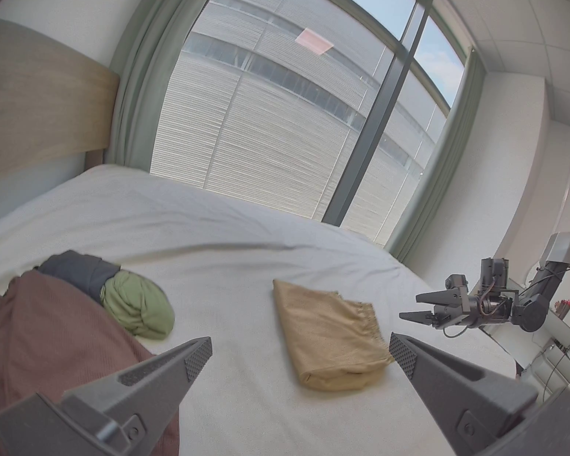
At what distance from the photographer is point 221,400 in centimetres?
18.6

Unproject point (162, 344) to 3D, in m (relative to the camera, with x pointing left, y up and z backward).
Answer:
(0.187, -0.170, -0.226)

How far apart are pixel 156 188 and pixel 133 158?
341mm

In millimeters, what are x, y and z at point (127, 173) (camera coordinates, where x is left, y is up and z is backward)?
(783, 280, -781)

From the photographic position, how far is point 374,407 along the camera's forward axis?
224 millimetres

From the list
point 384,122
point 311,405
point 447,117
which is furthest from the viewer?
point 447,117

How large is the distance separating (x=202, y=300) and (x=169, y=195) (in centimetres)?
60.5

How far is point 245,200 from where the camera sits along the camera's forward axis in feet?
4.316

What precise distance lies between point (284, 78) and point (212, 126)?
0.553 metres

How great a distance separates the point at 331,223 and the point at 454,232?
4.290 ft

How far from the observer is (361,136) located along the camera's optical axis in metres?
1.381

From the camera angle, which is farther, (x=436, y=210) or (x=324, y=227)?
(x=436, y=210)

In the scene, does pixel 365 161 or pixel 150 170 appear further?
pixel 365 161

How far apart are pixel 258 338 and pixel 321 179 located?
1.323m

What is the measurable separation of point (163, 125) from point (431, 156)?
7.112 ft

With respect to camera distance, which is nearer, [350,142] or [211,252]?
[211,252]

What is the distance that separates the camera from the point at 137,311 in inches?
8.83

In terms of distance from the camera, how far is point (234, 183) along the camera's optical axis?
48.93 inches

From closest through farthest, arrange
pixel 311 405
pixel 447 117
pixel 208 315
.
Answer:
pixel 311 405 → pixel 208 315 → pixel 447 117

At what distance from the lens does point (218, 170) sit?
3.851 feet

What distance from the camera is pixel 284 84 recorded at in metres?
1.084

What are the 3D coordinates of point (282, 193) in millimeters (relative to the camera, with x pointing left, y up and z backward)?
(16, 257, -1391)

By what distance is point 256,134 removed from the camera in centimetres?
116.7
